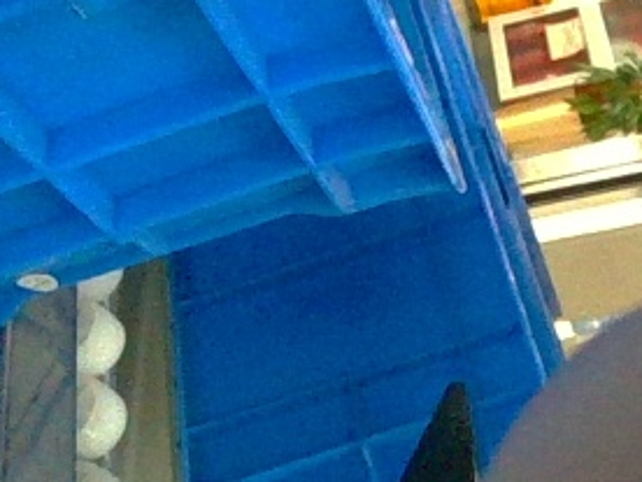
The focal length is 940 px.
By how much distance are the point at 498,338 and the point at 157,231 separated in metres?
0.25

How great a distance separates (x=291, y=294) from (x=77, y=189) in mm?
291

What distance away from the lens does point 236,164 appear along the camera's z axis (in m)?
0.23

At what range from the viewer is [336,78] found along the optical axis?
0.640 ft

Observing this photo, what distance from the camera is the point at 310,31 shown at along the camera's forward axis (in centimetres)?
19.4

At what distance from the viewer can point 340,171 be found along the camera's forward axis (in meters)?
0.24

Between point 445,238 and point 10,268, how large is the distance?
0.29 meters

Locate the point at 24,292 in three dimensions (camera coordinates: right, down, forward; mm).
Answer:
(-79, 13, 263)

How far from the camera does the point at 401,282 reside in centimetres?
48.3

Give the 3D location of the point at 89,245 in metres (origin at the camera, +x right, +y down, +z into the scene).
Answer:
(-0.054, 0.001, 0.232)

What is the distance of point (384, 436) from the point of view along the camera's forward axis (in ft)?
1.45

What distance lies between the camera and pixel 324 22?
7.58 inches

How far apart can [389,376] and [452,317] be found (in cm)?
4.3

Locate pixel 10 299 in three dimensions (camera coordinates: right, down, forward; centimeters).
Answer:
(-8.2, 1.5, 26.3)

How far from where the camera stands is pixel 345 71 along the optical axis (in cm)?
19.5

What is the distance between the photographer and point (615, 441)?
0.07 m
